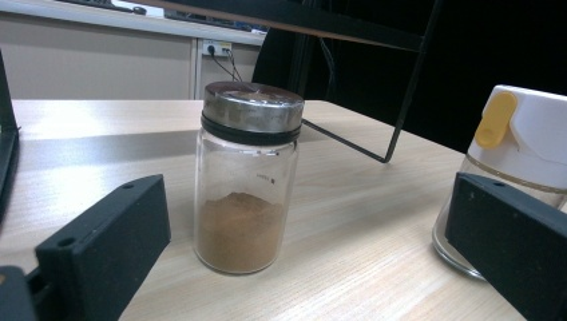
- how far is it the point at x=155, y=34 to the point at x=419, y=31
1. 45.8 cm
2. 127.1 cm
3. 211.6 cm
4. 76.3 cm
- 2
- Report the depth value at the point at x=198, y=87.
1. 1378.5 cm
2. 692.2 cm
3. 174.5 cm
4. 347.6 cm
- 3
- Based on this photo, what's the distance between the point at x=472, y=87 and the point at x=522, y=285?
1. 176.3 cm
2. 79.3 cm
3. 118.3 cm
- 3
